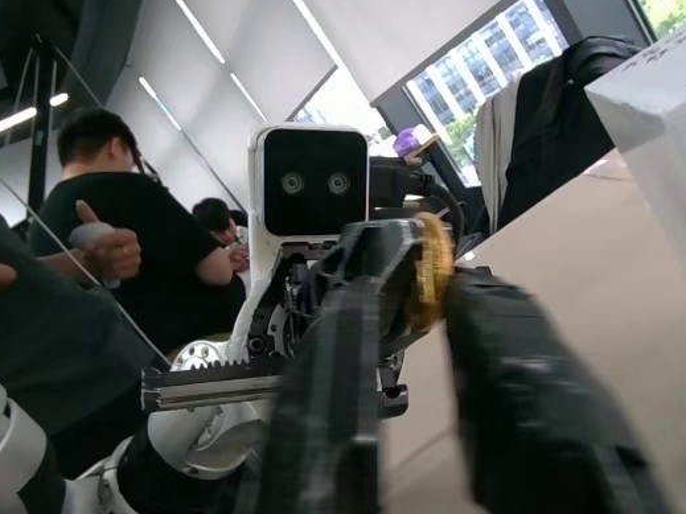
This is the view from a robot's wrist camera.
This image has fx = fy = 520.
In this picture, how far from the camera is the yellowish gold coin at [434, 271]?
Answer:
9.3 centimetres
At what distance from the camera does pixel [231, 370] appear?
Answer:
16.3 centimetres
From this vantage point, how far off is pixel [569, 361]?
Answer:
6.6 centimetres
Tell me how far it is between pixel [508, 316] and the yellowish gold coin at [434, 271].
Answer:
2.0 centimetres
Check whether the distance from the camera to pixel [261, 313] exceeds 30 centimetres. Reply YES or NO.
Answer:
NO
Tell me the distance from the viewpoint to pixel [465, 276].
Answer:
9.1 centimetres
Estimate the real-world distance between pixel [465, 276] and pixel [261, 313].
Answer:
11.1 centimetres
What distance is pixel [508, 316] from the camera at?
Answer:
7.5 centimetres
